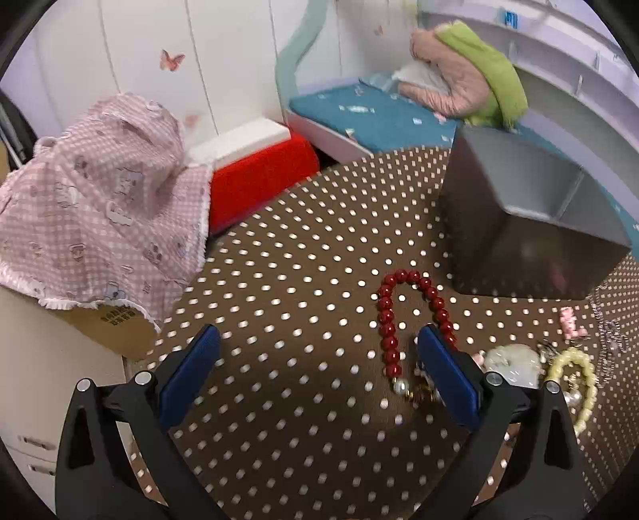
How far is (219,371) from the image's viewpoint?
120mm

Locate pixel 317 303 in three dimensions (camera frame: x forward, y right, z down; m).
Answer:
(0.142, -0.001, 0.027)

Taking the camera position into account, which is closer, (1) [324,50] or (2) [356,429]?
(2) [356,429]

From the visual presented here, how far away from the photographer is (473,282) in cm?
12.3

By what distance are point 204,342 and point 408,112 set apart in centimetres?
122.7

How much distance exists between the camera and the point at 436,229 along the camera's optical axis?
16.8cm

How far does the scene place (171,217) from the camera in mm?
789

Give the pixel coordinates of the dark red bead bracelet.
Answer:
(389, 320)

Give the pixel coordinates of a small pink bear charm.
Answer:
[571, 322]

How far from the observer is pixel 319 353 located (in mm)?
124

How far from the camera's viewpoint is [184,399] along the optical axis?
0.069m

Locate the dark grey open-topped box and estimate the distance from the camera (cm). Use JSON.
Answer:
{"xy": [519, 247], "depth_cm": 9.2}

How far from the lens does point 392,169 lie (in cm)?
21.6

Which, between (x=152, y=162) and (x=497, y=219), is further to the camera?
(x=152, y=162)

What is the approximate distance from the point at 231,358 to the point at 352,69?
64.18 inches

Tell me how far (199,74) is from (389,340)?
50.84 inches

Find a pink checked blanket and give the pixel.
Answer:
[100,200]

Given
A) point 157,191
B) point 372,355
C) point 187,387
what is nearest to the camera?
point 187,387

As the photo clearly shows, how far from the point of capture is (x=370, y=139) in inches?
31.96

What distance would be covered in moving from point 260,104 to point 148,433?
4.585 ft

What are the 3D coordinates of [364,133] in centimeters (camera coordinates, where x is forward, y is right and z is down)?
(84.2, 17.1, -47.4)
